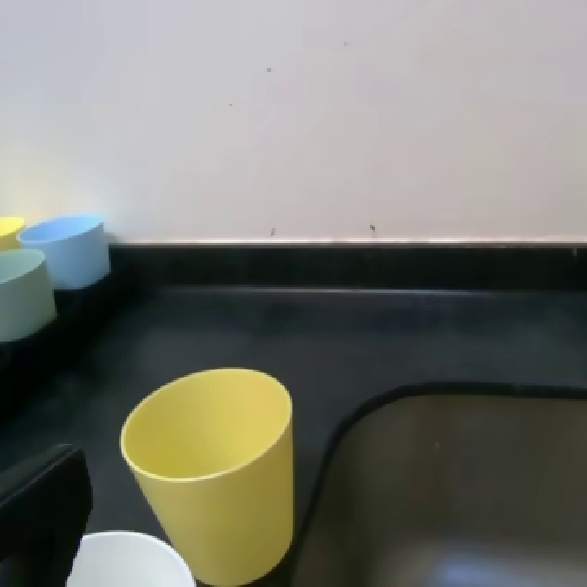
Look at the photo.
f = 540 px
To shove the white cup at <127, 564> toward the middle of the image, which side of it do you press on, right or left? left
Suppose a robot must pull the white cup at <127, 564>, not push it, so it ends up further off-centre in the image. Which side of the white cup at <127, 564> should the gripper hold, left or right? left
